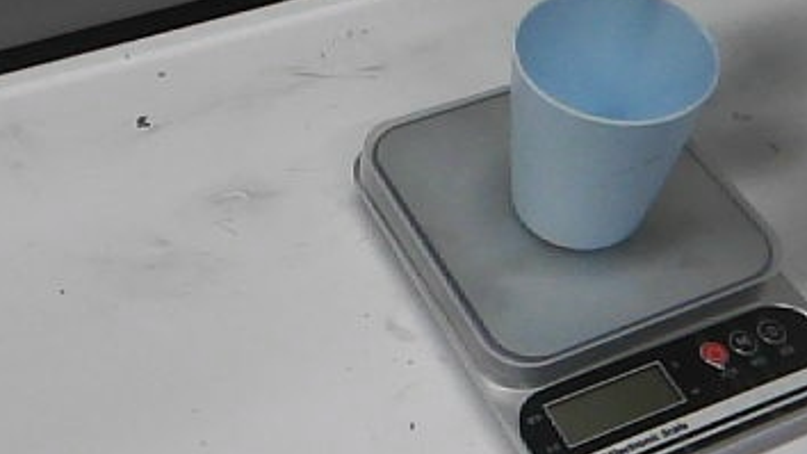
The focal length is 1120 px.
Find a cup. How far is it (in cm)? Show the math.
Location: (616, 67)
Endpoints: (511, 118), (696, 118)
Apparent size = 696 − 511 = 185 px
Actual size ≈ 6.7 cm
Depth = focal length × actual size / apparent size = 1120 × 6.7 / 185 = 40.6 cm
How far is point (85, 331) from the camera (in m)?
0.471
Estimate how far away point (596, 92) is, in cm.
46.1
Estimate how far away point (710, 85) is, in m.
0.398
